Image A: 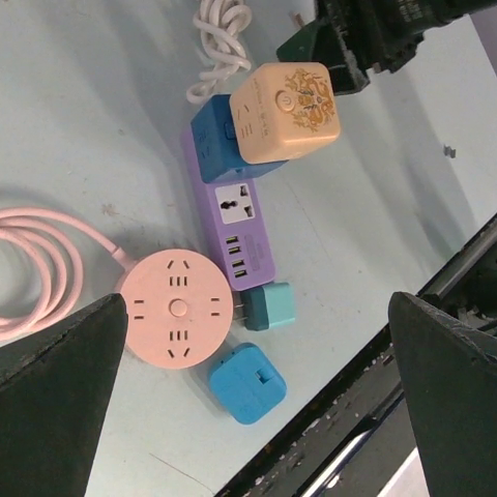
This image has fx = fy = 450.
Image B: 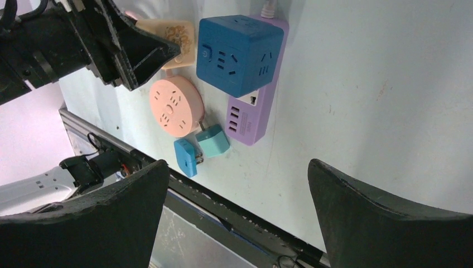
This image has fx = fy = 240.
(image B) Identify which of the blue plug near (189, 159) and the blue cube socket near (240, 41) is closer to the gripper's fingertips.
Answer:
The blue cube socket.
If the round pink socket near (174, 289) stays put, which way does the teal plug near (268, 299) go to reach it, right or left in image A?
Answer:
Left.
